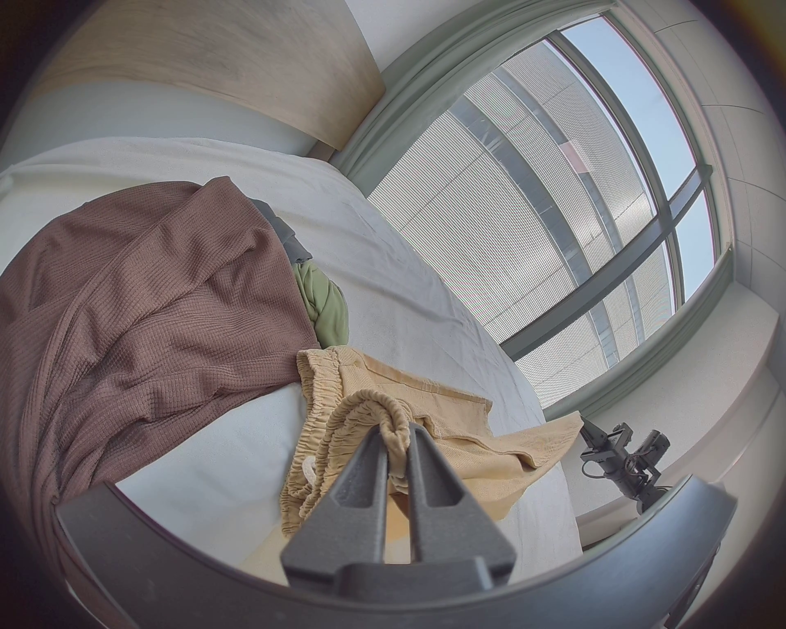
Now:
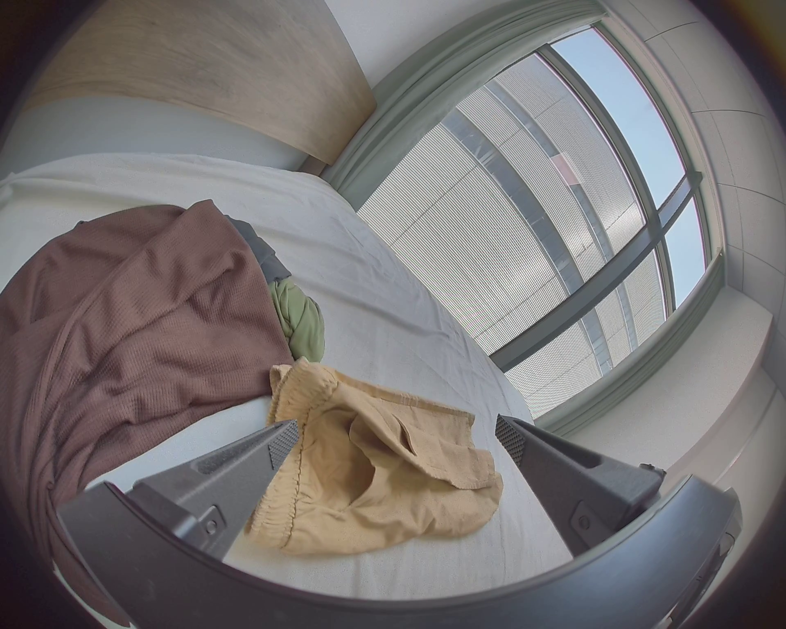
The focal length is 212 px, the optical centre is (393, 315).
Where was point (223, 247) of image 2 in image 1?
[243, 225]
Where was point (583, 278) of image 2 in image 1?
[592, 268]
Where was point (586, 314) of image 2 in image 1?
[595, 306]
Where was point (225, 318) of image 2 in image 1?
[247, 301]
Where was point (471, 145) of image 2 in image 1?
[478, 131]
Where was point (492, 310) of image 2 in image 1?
[499, 299]
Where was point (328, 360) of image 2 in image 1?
[354, 346]
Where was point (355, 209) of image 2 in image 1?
[365, 195]
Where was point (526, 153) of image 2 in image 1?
[538, 140]
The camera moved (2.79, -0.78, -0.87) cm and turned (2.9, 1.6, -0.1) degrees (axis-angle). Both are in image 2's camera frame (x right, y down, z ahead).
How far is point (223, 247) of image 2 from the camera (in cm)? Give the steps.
Match in image 1: (243, 225)
Lens distortion: too large to triangulate
Estimated depth ≈ 17.8 cm
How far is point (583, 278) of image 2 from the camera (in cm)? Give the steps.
Match in image 1: (592, 268)
Lens distortion: too large to triangulate
Estimated depth ≈ 111.5 cm
